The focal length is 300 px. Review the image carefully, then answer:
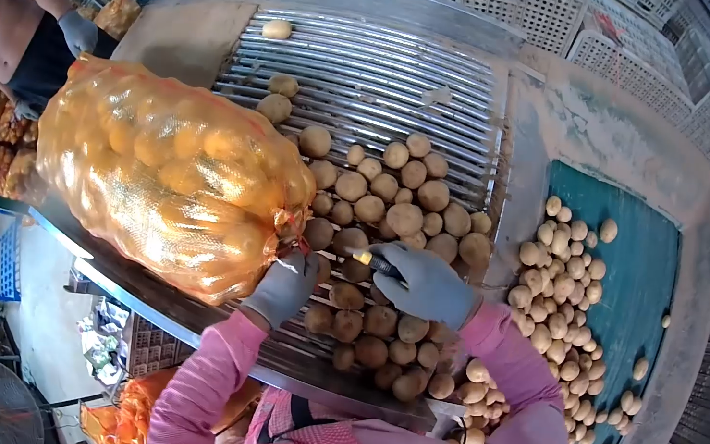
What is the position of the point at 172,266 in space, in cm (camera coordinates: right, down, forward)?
(-21.9, 5.5, 30.9)

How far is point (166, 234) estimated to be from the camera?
0.963 feet

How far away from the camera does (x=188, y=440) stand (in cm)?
22.4

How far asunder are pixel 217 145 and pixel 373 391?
456 mm

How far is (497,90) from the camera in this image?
0.582 meters

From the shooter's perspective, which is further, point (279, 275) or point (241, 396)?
point (241, 396)

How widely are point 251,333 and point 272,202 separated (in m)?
0.162

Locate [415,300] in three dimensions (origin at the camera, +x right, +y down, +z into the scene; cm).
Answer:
(7.2, 9.0, 33.4)

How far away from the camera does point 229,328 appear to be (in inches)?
12.82

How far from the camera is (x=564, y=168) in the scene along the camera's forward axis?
2.230ft

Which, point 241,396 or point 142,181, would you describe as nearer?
point 142,181

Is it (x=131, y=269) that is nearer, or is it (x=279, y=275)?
(x=279, y=275)

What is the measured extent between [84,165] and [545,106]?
0.999 metres

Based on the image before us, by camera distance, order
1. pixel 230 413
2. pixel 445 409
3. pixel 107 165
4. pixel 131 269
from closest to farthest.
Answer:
1. pixel 107 165
2. pixel 445 409
3. pixel 131 269
4. pixel 230 413

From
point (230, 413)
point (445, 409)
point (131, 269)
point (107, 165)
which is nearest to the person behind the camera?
point (107, 165)

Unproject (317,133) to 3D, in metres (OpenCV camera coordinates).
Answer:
(-0.064, -0.157, 0.513)

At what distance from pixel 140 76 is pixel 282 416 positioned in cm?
62.8

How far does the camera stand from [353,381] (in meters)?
0.474

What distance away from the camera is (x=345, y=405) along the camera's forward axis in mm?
393

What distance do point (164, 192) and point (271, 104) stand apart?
302 mm

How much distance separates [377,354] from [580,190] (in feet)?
2.346

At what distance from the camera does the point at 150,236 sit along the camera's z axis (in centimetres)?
29.4

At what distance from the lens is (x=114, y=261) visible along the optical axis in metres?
0.493
